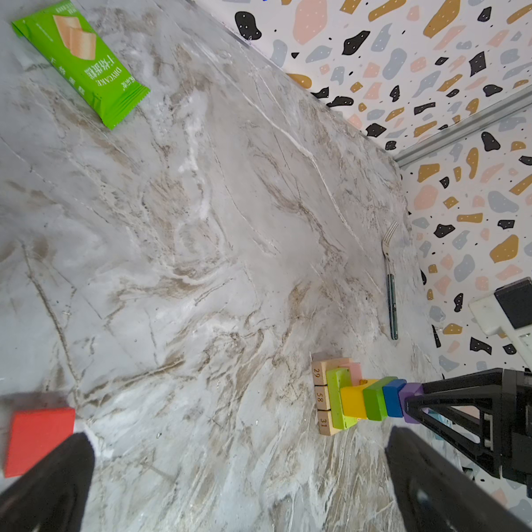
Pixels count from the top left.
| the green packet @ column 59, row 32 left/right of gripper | Left. |
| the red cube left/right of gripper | Left. |
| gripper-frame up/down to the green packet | Up 141 millimetres. |
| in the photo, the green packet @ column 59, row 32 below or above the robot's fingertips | Above. |
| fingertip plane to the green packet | 214 millimetres. |
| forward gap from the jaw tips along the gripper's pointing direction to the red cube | 56 millimetres. |
